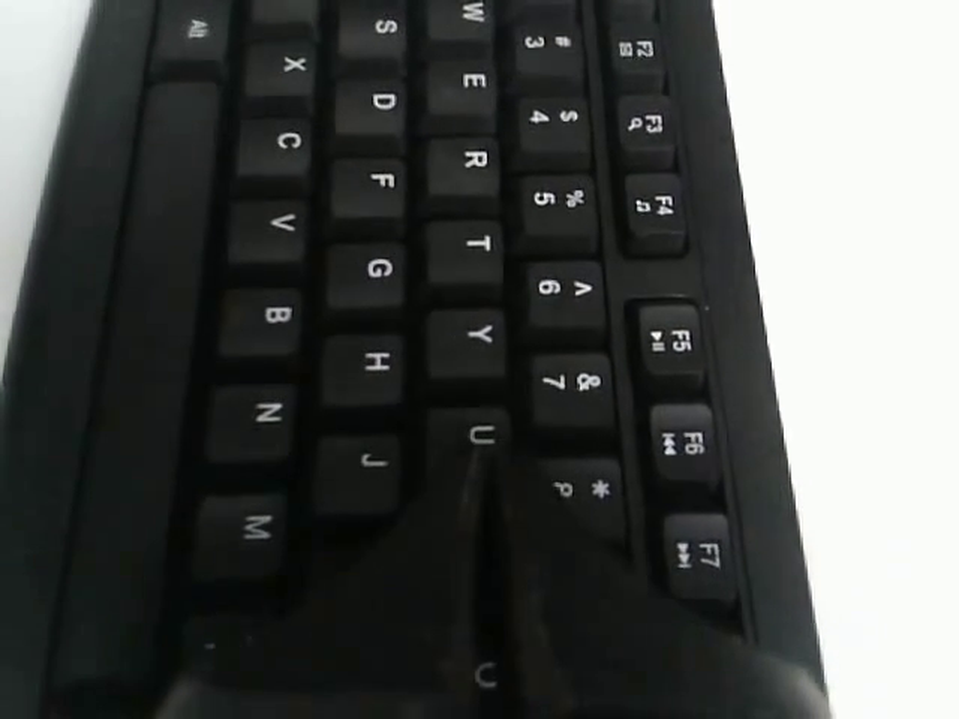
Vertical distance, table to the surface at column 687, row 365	1 in.
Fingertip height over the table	1 in.
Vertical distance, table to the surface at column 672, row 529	1 in.
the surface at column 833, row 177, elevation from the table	0 in.
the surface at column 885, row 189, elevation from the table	0 in.
